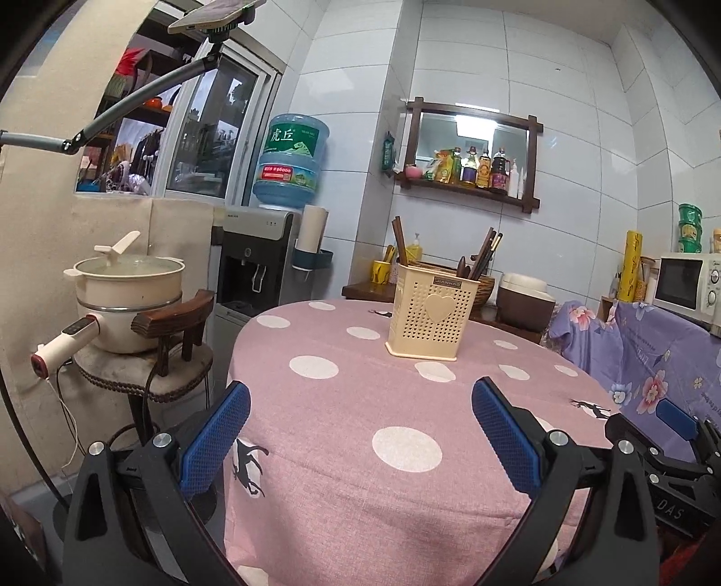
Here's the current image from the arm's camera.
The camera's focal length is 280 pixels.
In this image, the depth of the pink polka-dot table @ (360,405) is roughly 31 cm.
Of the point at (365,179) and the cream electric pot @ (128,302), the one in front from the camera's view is the cream electric pot @ (128,302).
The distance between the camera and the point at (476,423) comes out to 29 cm.
